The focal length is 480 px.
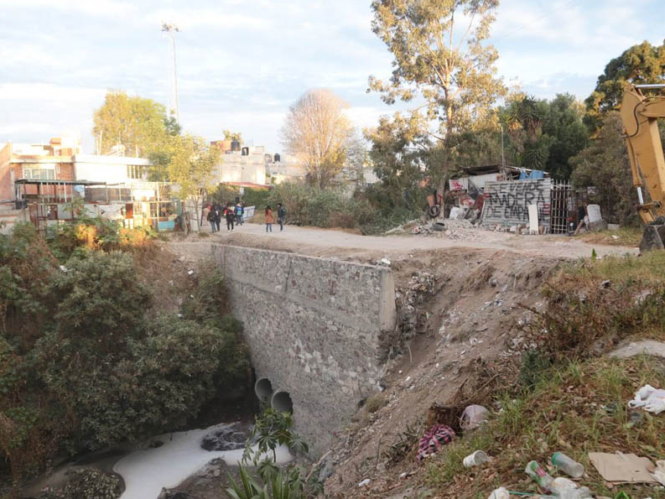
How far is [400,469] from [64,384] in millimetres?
9630

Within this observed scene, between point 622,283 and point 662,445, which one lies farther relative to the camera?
point 622,283

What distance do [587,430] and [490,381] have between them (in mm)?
1500

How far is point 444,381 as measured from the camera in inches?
244

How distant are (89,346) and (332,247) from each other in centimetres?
667

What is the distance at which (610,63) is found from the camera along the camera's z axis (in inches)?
835

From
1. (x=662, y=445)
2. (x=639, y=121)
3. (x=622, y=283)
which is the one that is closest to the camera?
(x=662, y=445)

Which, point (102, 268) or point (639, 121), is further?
point (102, 268)

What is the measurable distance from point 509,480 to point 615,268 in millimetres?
3991

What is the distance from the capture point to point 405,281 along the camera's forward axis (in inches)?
377

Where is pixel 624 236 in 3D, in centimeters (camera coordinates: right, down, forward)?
(725, -33, 1197)

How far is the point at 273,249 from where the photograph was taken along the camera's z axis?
1567 centimetres

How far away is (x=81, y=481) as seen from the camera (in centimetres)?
1060

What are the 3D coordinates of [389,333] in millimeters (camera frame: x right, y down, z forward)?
(980, 1439, 8296)

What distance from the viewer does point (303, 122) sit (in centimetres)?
3259

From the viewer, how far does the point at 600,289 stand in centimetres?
482

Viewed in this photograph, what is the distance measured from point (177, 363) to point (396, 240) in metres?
7.54

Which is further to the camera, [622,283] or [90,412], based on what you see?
[90,412]

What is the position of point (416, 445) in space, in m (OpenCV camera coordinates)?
(0.78, 1.83, 4.52)

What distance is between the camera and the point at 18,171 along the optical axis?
85.9 ft

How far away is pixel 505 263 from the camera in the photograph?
8.38 metres

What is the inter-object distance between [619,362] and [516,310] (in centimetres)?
311

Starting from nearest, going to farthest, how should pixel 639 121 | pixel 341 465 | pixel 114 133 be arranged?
1. pixel 341 465
2. pixel 639 121
3. pixel 114 133
